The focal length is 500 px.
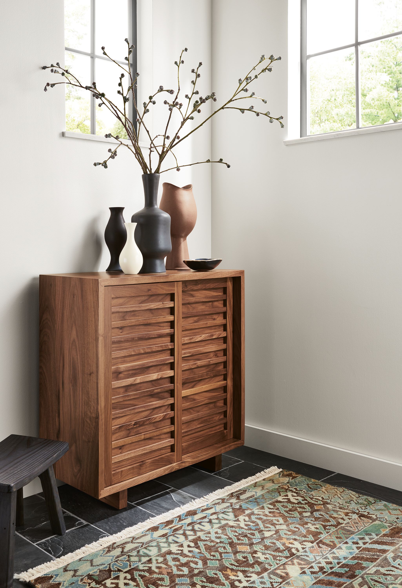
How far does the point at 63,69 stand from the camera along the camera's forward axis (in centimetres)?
221

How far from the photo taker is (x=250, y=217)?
2.90 metres

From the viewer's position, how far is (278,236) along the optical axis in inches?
109

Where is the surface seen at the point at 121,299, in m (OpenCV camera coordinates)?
(-0.32, 0.02, 2.02)

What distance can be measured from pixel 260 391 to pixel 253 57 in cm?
191

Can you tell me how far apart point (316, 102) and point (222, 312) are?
1.27 m

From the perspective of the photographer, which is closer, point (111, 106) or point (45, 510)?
point (45, 510)

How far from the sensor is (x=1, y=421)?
2.17m

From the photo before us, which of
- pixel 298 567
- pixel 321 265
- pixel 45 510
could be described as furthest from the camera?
pixel 321 265

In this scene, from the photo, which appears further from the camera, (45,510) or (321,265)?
(321,265)

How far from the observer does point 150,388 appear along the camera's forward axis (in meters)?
2.16

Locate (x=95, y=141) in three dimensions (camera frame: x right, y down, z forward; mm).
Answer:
(-513, -741, 2441)

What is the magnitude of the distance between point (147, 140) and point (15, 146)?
766 mm

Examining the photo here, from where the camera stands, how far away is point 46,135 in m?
2.25

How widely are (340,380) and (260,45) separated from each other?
6.16 ft

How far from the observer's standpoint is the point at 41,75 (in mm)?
2225

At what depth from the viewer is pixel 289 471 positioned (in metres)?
2.54

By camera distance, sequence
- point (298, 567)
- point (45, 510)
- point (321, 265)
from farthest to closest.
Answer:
1. point (321, 265)
2. point (45, 510)
3. point (298, 567)

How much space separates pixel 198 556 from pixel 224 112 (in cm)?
238

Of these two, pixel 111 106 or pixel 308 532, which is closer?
pixel 308 532

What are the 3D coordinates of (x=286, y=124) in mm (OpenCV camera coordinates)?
(462, -914, 2709)

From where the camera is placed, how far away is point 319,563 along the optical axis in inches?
68.4

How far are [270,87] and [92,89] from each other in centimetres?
101
